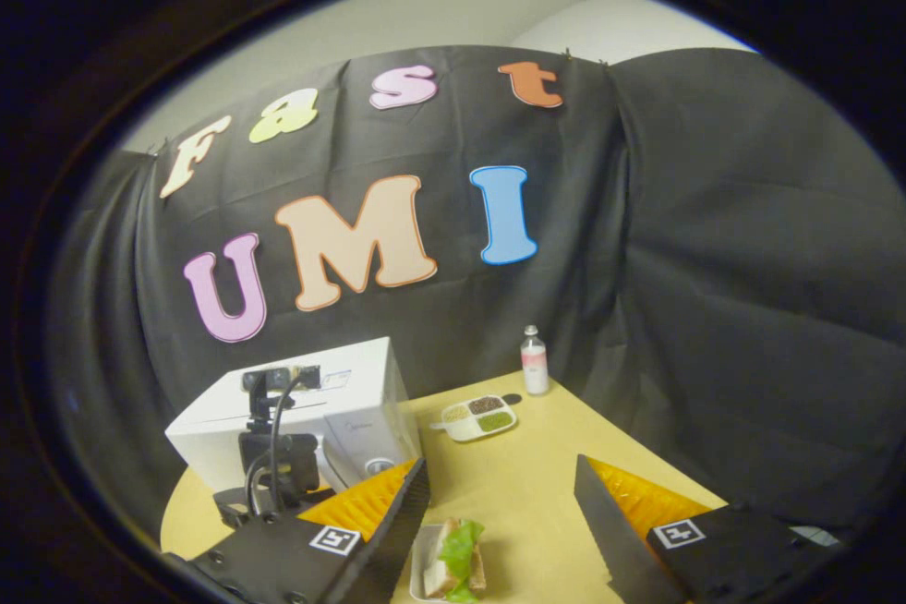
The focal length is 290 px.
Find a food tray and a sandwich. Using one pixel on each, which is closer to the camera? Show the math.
Food tray: pixel (475, 418), depth ≈ 62.9 cm
Sandwich: pixel (463, 561), depth ≈ 20.8 cm
Compare the depths: 20.8 < 62.9
Answer: sandwich
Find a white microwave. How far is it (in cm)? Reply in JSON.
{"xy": [352, 412], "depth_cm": 30.6}
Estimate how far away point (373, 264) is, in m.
0.62
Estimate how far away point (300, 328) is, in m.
0.61
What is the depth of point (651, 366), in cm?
80.2
